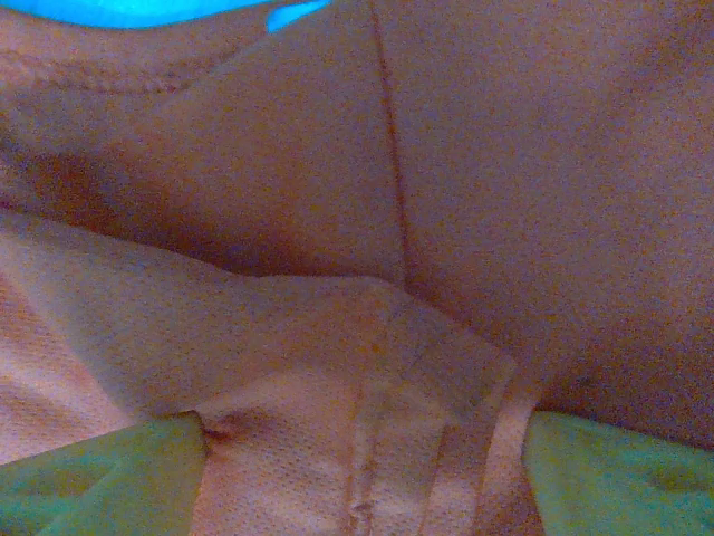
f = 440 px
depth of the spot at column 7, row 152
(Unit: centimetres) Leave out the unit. 10.0
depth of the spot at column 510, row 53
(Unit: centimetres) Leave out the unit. 8.7
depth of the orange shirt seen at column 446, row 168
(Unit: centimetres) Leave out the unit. 9.0
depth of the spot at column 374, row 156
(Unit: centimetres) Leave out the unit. 9.2
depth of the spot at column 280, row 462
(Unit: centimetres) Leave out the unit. 8.9
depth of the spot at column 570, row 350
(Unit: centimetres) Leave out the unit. 9.0
